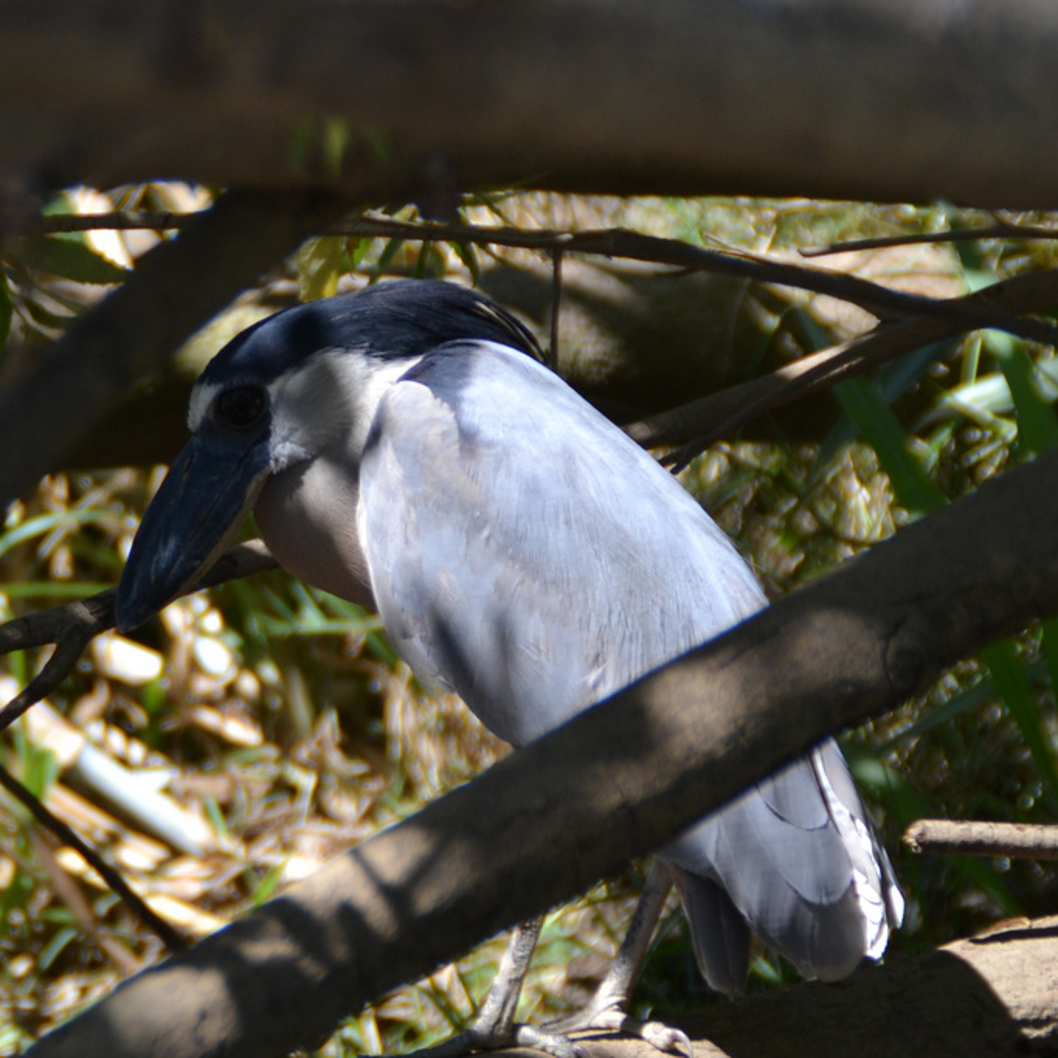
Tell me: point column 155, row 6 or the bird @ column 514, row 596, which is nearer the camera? Point column 155, row 6.
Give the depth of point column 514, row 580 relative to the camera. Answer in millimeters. 1190 mm.
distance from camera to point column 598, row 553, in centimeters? 118.0 cm.
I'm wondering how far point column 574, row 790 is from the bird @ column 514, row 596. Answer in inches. 17.6 in.
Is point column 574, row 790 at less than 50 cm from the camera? No.
